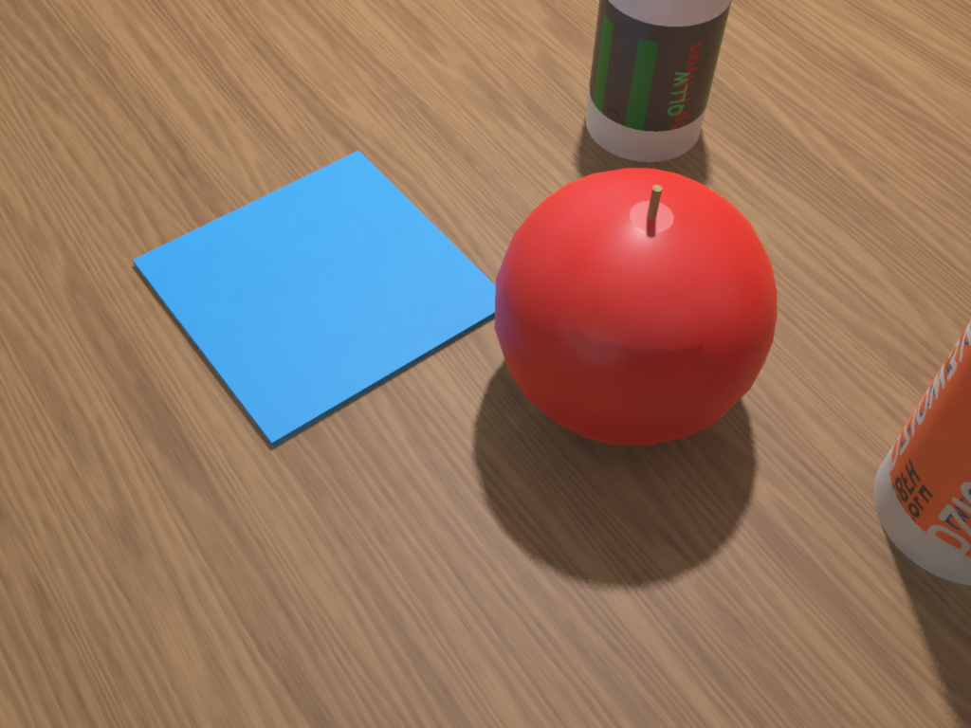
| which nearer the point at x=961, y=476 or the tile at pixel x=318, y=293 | point at x=961, y=476 |
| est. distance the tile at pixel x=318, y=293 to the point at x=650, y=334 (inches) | 5.2 |
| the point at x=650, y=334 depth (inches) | 10.5 |
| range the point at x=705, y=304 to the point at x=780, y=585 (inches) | 3.4 |
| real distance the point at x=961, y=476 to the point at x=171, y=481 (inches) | 8.6 |
